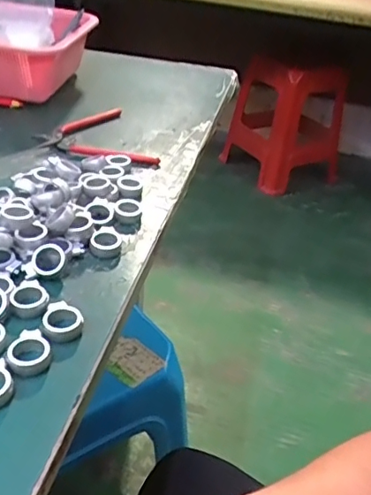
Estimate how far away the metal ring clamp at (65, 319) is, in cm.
35.4
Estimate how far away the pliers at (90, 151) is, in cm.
59.1
